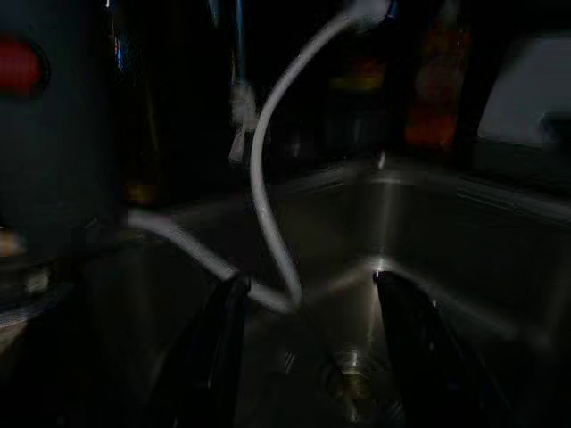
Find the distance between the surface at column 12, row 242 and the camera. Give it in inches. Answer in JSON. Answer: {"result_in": 11.3}
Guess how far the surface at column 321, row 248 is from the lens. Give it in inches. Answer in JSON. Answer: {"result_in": 22.4}
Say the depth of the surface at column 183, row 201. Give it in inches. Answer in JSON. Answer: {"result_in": 16.9}
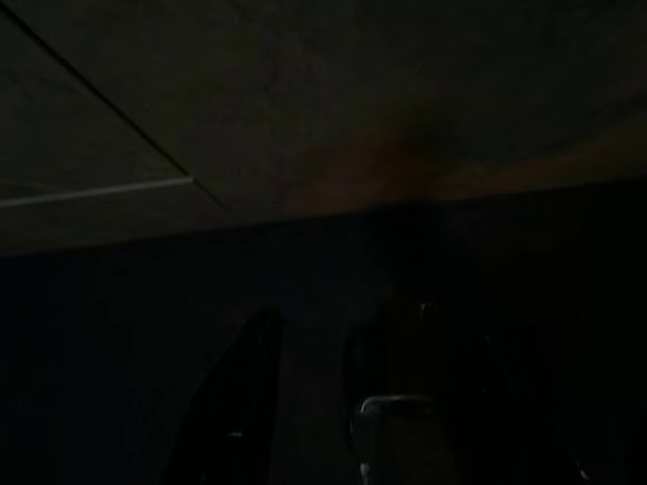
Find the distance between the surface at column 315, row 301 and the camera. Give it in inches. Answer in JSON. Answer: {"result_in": 25.1}
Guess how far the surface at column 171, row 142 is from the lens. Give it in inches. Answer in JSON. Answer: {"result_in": 10.6}
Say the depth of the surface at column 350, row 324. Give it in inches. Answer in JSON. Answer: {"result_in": 25.0}
